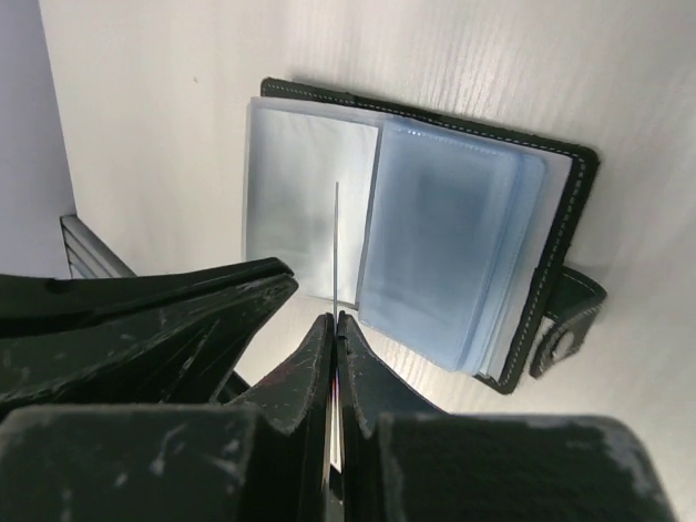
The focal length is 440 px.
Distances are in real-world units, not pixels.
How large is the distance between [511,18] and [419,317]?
0.12m

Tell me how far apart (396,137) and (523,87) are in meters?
0.05

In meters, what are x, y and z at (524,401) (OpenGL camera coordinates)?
(0.074, -0.059, -0.180)

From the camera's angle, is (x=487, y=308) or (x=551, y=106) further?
(x=487, y=308)

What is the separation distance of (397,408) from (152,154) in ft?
1.13

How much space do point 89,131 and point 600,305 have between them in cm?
48.0

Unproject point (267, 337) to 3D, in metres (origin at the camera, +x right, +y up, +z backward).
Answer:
(-0.057, -0.055, -0.310)

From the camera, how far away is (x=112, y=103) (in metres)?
0.38

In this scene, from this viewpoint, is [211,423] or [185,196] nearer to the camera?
[211,423]

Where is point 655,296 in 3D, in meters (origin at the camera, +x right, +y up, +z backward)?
(0.098, -0.011, -0.137)

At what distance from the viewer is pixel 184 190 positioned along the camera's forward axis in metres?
0.33

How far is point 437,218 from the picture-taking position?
0.563 feet

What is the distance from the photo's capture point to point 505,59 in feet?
0.49

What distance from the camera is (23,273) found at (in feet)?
1.96

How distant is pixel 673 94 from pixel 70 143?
0.56 meters

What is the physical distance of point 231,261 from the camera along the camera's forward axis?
0.31m

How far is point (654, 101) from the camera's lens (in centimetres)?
12.4

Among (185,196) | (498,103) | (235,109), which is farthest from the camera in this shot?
(185,196)

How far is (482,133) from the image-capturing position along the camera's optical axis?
6.28 inches

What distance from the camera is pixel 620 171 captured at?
13.4cm

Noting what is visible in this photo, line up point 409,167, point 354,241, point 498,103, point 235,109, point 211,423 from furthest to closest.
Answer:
point 235,109
point 354,241
point 409,167
point 498,103
point 211,423

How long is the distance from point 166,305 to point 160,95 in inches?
9.07
